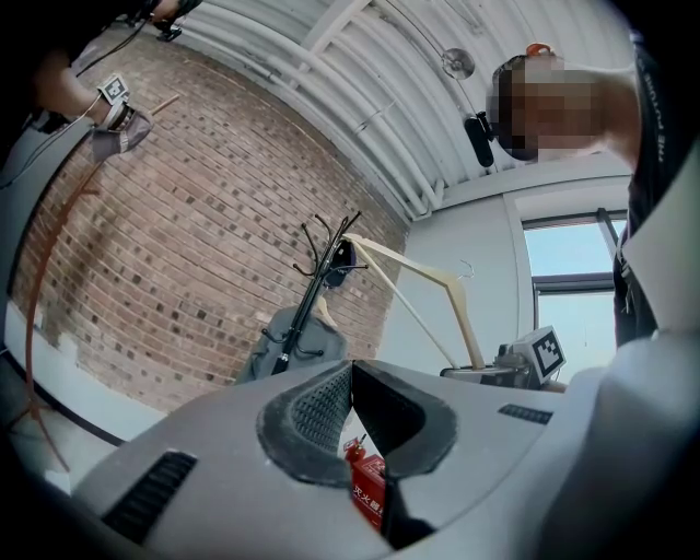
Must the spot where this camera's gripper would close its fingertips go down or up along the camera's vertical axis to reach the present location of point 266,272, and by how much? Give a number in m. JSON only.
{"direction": "up", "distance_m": 0.092}

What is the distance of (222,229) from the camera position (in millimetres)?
721

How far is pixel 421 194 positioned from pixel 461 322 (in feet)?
5.679

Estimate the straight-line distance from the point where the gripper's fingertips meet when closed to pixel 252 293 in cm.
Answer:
89.3

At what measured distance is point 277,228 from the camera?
3.013 ft

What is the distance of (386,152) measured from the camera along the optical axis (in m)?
1.238

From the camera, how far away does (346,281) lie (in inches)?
48.68

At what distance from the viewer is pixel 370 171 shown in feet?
4.771

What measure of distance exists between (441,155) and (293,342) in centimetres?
196.7

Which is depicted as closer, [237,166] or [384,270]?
[237,166]

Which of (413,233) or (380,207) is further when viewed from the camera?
(413,233)

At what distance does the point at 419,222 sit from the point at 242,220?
178.7 centimetres

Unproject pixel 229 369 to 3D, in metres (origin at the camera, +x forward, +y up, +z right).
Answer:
(0.700, -0.479, -0.650)

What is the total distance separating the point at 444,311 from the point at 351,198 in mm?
1211

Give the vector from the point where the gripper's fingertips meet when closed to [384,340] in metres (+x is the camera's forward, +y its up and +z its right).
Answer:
(1.349, -0.513, 0.302)

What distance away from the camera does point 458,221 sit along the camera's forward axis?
1.467 meters

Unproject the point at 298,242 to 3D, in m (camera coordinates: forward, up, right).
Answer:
(1.002, 0.237, -0.334)

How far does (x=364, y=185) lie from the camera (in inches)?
55.99

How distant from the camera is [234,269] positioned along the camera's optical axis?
76.2 centimetres

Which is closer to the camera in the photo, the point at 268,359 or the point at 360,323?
the point at 268,359

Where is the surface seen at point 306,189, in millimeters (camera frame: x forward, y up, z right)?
(1046, 626, -307)

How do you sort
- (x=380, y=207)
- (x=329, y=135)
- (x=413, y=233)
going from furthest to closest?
(x=413, y=233) > (x=380, y=207) > (x=329, y=135)

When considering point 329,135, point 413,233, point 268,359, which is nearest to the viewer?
point 268,359

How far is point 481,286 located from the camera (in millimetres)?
1100

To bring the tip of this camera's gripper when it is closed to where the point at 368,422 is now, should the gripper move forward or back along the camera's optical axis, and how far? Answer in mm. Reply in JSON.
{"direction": "back", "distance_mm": 28}

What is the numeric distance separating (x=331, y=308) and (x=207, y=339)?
77.5 cm

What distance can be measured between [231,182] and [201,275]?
1.769 ft
